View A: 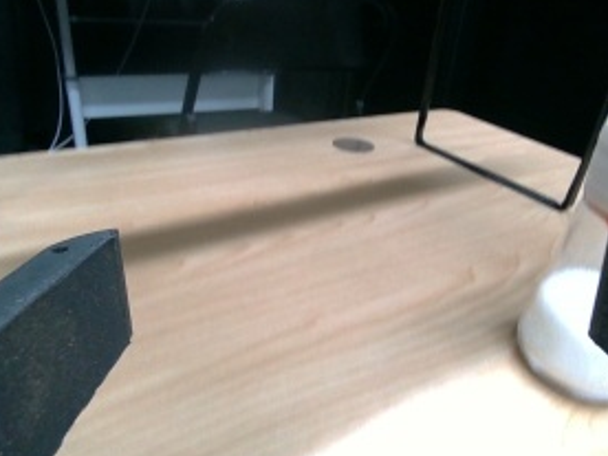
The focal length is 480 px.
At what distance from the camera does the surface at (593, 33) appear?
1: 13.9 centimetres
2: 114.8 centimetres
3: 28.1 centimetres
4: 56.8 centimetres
2
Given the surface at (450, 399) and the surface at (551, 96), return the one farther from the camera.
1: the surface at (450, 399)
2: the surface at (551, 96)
2
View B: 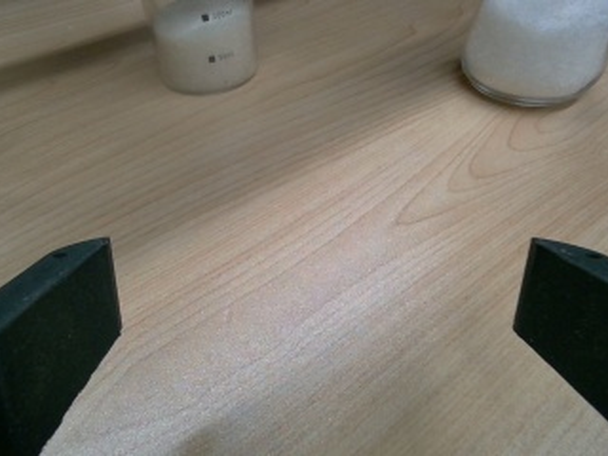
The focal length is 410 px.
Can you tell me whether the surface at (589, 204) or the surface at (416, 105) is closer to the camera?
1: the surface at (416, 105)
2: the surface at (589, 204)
2
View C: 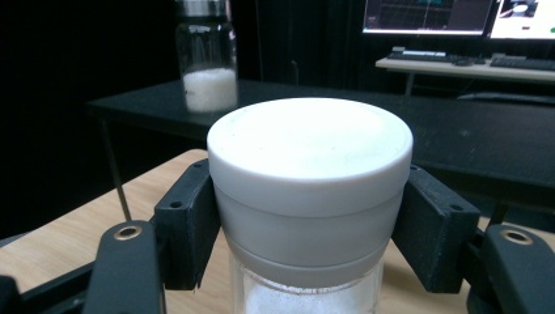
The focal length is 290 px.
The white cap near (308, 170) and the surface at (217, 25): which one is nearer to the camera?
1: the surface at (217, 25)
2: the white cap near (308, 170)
2
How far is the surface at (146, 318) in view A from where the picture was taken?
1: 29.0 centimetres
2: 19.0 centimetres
1
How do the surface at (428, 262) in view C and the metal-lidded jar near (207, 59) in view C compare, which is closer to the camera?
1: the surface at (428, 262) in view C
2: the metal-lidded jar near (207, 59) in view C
1
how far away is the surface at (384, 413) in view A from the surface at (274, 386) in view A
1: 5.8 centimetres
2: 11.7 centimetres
1
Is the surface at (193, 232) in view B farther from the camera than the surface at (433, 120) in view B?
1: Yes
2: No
2
